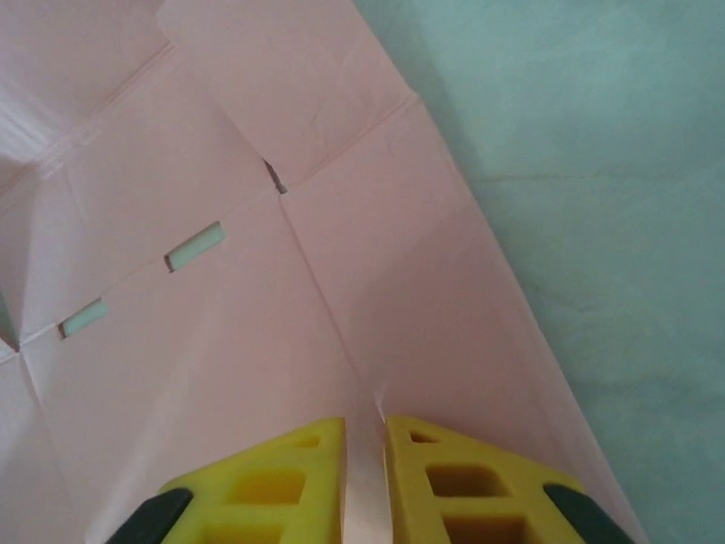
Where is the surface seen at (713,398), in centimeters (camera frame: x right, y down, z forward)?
(6.2, 2.2, 7.7)

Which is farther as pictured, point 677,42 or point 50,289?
point 50,289

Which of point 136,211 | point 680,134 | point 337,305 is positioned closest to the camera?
point 680,134

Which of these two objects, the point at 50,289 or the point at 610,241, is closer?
the point at 610,241

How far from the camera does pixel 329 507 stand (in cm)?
6.0

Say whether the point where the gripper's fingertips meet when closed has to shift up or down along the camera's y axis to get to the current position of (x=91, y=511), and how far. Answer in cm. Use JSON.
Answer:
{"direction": "down", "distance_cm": 3.6}

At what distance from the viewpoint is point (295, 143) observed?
0.102 meters

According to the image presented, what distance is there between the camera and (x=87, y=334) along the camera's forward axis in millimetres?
133

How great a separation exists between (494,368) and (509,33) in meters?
0.066

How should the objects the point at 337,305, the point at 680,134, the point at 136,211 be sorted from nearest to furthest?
the point at 680,134 < the point at 337,305 < the point at 136,211

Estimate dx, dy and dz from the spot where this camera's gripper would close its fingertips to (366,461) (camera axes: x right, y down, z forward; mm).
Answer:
(1, 6, 5)

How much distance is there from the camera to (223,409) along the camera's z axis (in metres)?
0.113

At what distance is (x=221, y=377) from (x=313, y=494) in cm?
5.9

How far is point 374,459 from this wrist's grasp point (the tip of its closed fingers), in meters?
0.007

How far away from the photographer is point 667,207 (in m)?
0.079

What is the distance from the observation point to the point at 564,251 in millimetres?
85

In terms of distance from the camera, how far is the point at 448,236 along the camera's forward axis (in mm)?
89

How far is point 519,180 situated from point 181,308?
8.9 centimetres

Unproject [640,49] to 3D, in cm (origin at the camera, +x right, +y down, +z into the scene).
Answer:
(5.1, -4.1, 8.0)

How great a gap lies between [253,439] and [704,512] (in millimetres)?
92

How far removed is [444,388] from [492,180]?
0.043m

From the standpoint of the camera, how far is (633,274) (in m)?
0.081

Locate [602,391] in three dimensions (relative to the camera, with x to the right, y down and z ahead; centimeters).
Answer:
(4.6, 2.2, 8.3)

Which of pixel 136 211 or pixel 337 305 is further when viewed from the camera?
pixel 136 211

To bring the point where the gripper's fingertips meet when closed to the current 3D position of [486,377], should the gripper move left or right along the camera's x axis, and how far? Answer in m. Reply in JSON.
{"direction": "right", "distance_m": 0.024}

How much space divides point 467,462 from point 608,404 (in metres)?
0.032

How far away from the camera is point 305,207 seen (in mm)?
102
